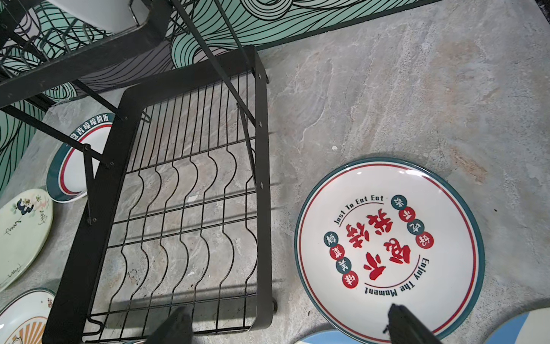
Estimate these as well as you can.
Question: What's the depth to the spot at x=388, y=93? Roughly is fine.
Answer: Roughly 40 centimetres from the viewpoint.

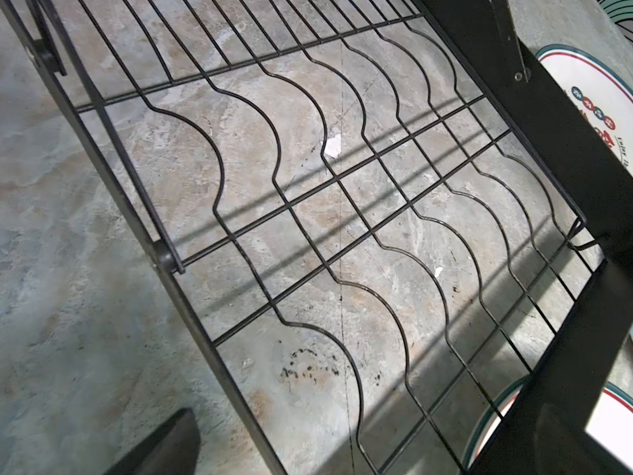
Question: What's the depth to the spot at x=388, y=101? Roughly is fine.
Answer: Roughly 26 centimetres from the viewpoint.

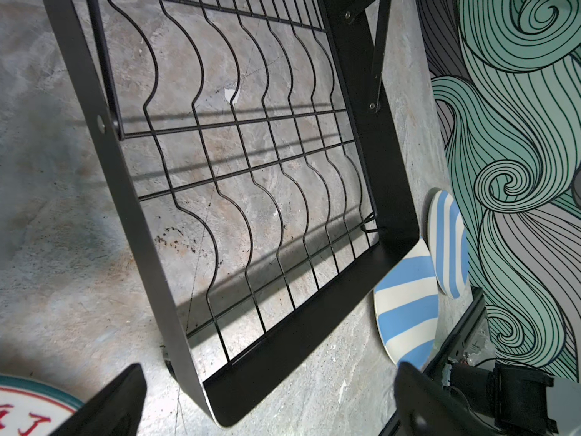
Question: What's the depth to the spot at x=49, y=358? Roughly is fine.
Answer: Roughly 13 centimetres from the viewpoint.

